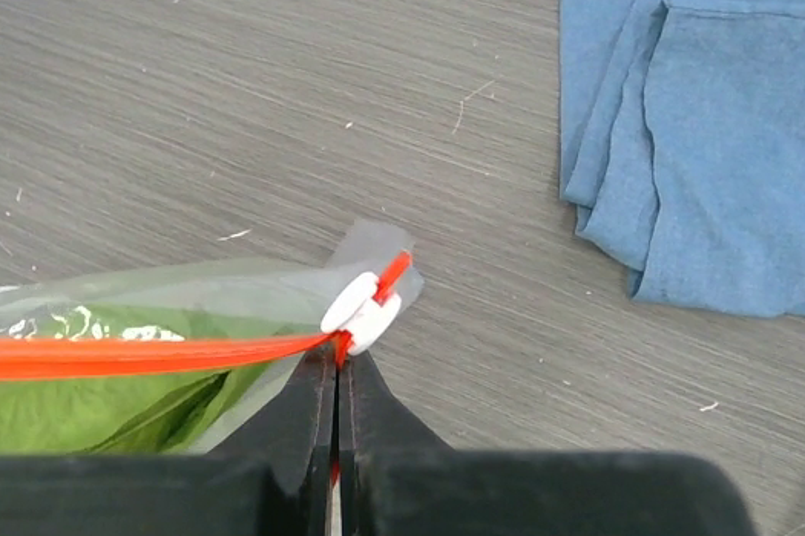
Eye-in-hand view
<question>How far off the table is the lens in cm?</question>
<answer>about 40.9 cm</answer>
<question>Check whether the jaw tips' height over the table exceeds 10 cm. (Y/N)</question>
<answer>Y</answer>
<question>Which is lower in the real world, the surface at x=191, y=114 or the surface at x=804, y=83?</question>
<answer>the surface at x=191, y=114</answer>
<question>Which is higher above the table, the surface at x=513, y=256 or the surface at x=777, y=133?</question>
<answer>the surface at x=777, y=133</answer>
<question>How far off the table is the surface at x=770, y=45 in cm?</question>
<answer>about 4.7 cm</answer>
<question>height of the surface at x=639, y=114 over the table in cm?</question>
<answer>about 3.0 cm</answer>
